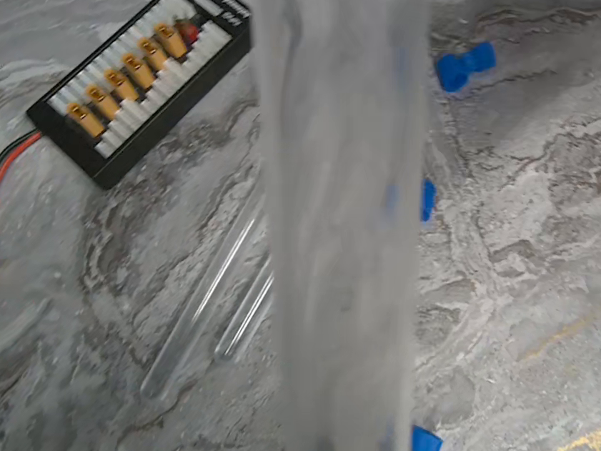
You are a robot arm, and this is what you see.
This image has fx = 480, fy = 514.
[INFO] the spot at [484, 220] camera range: 26.7 centimetres
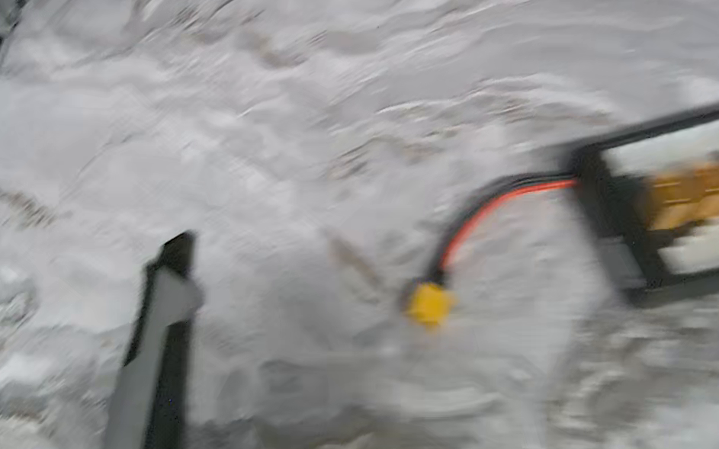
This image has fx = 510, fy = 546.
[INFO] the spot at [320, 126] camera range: 30.4 centimetres
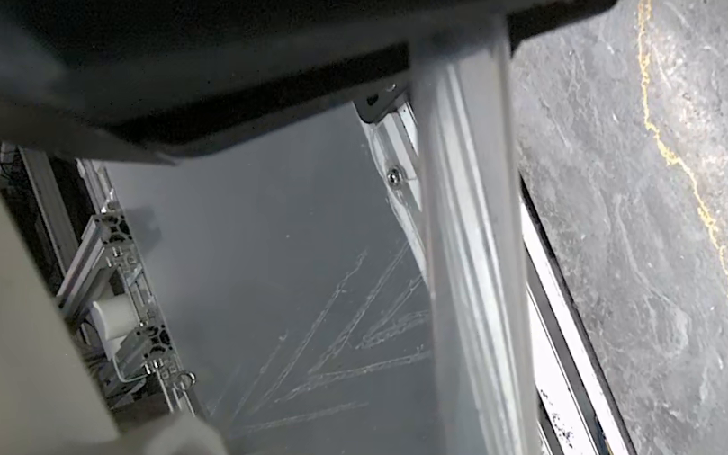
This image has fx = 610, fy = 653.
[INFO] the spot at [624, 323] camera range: 24.8 centimetres
